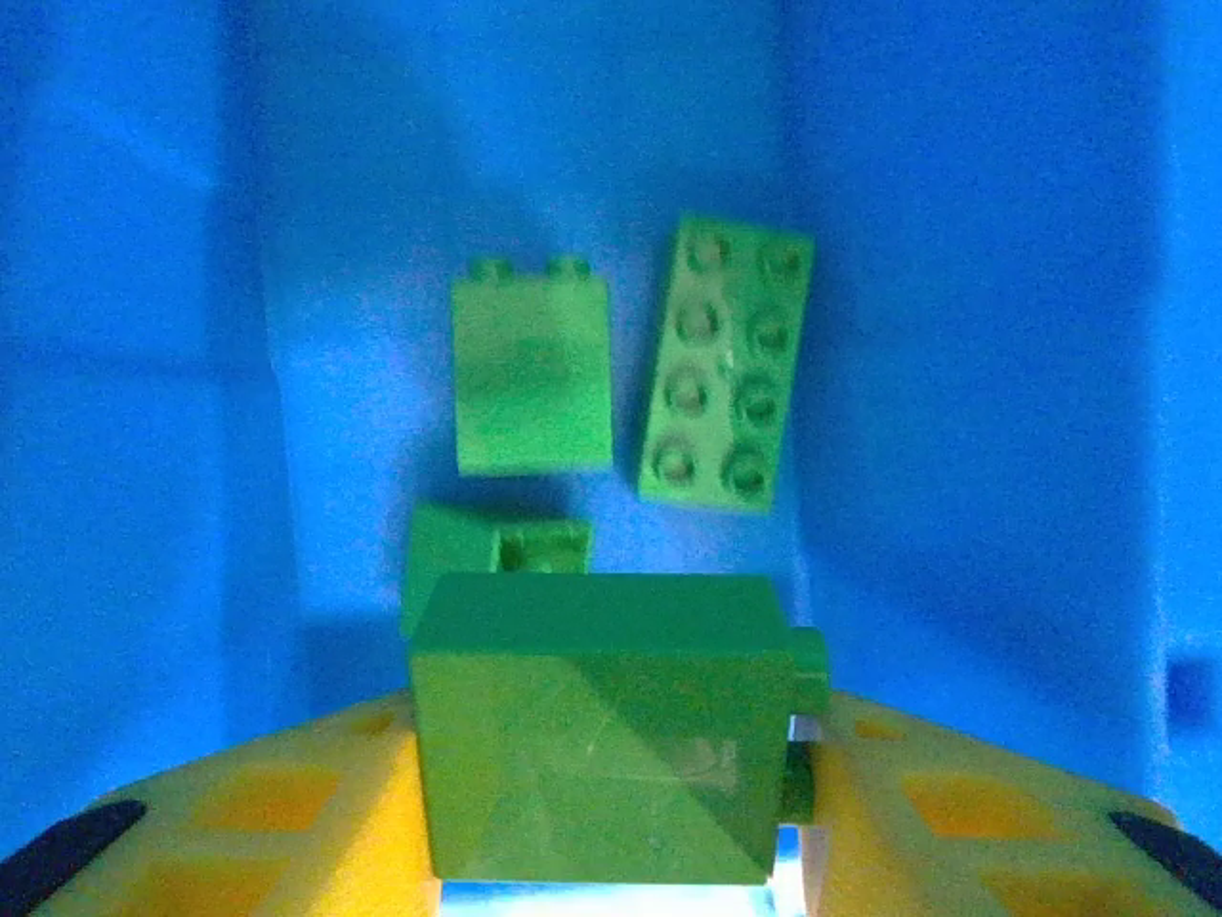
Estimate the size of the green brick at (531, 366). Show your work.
Real span ≈ 3.9 cm
Edges: (528, 277), (535, 472)
Span in pixels = √((535 - 528)² + (472 - 277)²) = 195 px
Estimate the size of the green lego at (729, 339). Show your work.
Real span ≈ 6.3 cm
Edges: (702, 505), (748, 228)
Span in pixels = √((748 - 702)² + (505 - 228)²) = 281 px
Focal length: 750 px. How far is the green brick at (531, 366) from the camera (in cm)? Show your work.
Depth = focal length · real span / span in pixels = 750 · 3.9 / 195 = 15.0 cm
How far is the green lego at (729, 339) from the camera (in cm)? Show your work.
Depth = focal length · real span / span in pixels = 750 · 6.3 / 281 = 16.8 cm
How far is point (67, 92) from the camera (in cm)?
10.5
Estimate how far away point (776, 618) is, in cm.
7.8
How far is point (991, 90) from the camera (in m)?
0.109
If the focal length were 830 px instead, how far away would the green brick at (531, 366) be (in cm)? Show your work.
Depth = focal length · real span / span in pixels = 830 · 3.9 / 195 = 16.6 cm
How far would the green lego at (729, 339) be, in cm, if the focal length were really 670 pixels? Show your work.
Depth = focal length · real span / span in pixels = 670 · 6.3 / 281 = 15.0 cm
